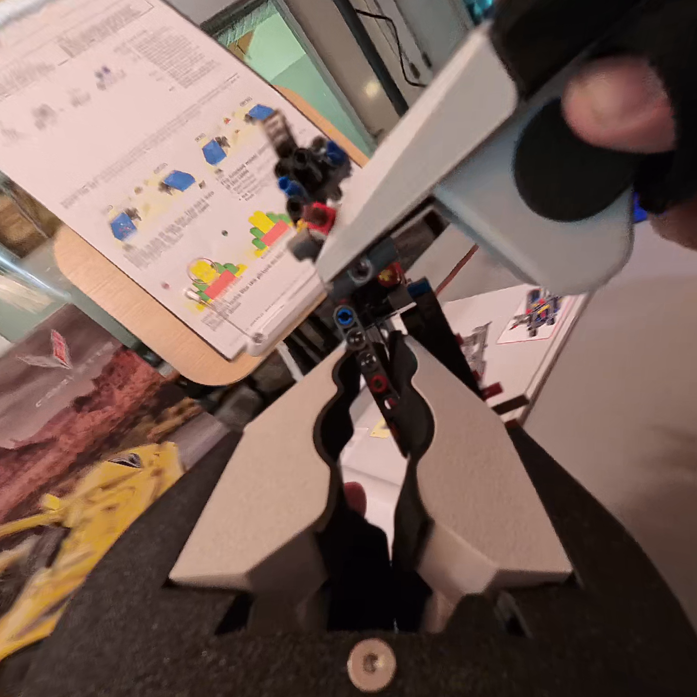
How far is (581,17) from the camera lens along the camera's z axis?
0.072m

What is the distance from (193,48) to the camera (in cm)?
53.0

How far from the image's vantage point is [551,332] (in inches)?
12.52

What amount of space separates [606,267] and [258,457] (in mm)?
94

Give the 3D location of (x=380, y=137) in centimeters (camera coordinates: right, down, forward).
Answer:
(37.8, -224.2, 455.6)

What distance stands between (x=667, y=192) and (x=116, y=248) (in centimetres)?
47.5

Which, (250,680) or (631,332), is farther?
(631,332)

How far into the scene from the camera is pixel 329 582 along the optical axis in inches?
6.46

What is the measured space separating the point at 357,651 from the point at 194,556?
0.033 metres

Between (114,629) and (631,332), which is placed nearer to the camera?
(114,629)

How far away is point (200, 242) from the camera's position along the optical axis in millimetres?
456

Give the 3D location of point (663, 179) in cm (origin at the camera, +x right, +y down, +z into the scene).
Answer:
(6.6, -3.5, 8.1)

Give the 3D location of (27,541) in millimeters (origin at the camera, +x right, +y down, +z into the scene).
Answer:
(-236, 145, 295)

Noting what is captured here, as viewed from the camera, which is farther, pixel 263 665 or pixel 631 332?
pixel 631 332

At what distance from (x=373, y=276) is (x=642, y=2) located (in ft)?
0.248

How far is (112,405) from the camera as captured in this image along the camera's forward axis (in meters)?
0.345

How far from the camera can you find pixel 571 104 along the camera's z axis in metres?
0.080

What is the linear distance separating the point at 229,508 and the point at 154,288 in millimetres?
411

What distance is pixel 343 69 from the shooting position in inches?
174.09

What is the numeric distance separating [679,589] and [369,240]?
0.608 ft

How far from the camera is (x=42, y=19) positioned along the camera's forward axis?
0.521 m
